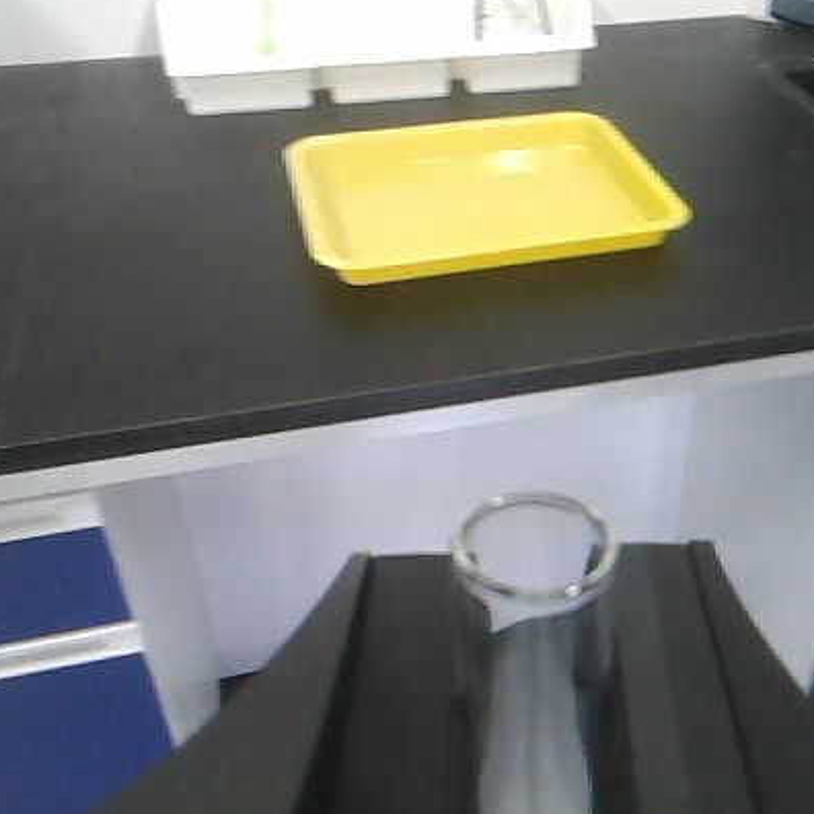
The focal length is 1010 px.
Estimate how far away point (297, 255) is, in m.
0.87
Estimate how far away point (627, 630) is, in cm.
9.9
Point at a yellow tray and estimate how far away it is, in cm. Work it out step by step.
Location: (410, 202)
Edge pixels: (299, 214), (659, 178)
Size in the image = sqrt((659 - 299)^2 + (214 - 178)^2) = 362 px
Real size: about 32.9 cm
Depth = focal length * real size / size in the image = 1010 * 32.9 / 362 = 91.8 cm
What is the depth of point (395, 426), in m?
0.74
